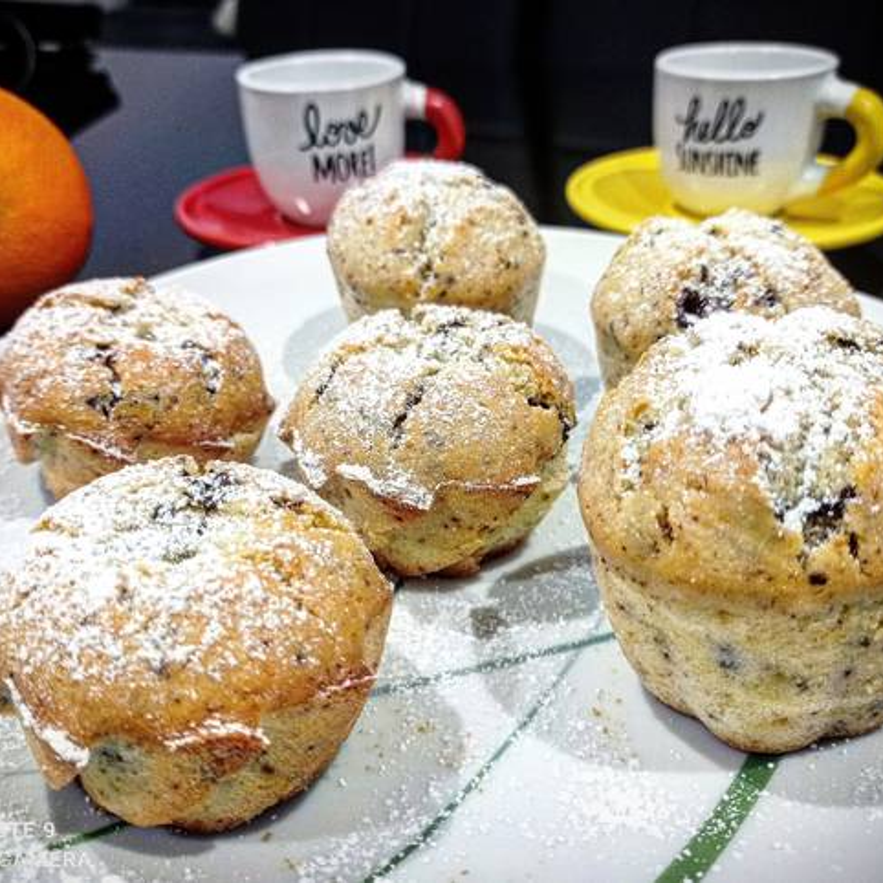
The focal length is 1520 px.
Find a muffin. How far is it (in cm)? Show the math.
Pixel: (777, 521)
Endpoints: (773, 752), (788, 316)
Apparent size = √((788 − 773)² + (752 − 316)²) = 436 px
Real size ≈ 8.4 cm
Depth = focal length × real size / apparent size = 1520 × 8.4 / 436 = 29.3 cm
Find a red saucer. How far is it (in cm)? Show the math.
Pixel: (235, 213)
Endpoints: (176, 200), (321, 231)
Apparent size = √((321 − 176)² + (231 − 200)²) = 148 px
Real size ≈ 5.0 cm
Depth = focal length × real size / apparent size = 1520 × 5.0 / 148 = 51.4 cm
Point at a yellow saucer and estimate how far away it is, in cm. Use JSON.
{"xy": [647, 195], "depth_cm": 50.3}
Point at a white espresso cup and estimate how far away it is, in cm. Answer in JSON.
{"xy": [759, 125], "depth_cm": 45.9}
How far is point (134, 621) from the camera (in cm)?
28.9
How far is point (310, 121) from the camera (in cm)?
47.5
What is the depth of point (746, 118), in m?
0.46
